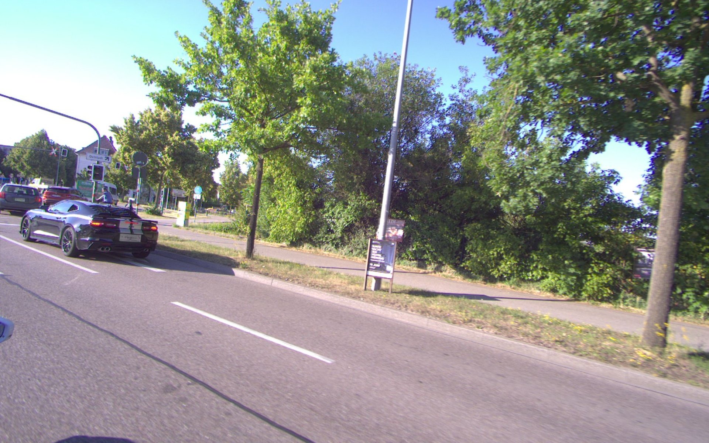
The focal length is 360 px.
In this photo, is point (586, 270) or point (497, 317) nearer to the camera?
point (497, 317)

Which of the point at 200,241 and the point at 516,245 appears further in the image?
the point at 200,241

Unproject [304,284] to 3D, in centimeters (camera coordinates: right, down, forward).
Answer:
(-125, 121, 874)

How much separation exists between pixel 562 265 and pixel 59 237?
13893mm

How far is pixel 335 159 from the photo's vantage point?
1313cm

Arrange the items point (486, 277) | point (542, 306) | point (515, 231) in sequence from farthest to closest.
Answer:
point (515, 231)
point (486, 277)
point (542, 306)

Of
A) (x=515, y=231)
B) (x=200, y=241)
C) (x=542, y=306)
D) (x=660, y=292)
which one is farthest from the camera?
(x=200, y=241)

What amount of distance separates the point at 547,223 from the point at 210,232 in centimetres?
1685

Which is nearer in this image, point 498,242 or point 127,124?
point 498,242

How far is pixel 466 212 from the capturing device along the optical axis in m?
13.8

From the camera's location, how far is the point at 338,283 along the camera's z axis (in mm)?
9321

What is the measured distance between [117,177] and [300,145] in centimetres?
7291

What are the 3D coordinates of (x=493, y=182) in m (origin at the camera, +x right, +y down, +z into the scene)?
(3.60, -1.22, 9.55)

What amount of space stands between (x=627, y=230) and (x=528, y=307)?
13.1 feet

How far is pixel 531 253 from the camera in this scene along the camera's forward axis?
1175 centimetres

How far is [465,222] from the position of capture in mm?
13585

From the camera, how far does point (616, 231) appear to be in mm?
10589

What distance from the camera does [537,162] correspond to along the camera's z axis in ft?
30.2

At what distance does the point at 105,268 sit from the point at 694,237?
49.3 feet

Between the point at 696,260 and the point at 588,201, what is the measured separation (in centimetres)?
301

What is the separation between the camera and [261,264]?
35.5ft

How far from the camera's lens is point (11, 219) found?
16.1m

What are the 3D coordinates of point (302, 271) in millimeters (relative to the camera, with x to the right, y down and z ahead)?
(-1518, 1119, 10425)
